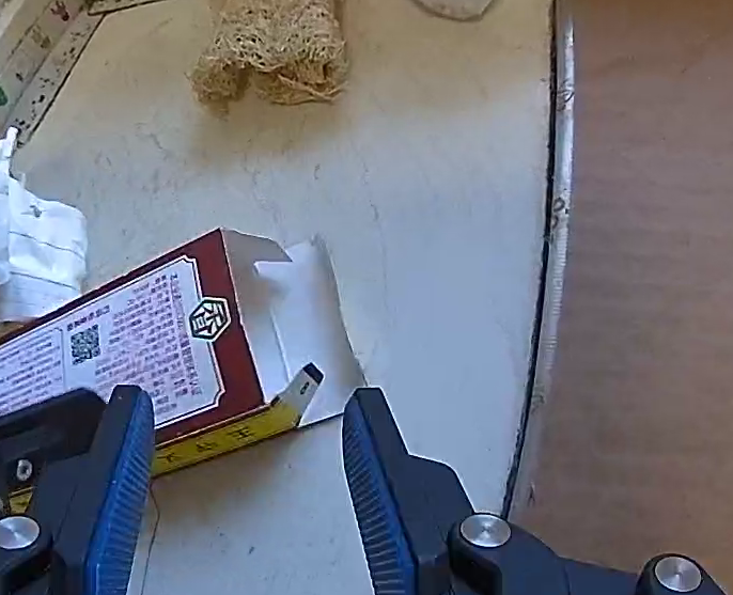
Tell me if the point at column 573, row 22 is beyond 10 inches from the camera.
No
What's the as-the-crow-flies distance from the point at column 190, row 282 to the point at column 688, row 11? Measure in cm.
18.4
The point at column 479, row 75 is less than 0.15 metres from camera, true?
No
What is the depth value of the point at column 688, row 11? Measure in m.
0.194
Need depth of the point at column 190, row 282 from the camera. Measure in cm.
17.2
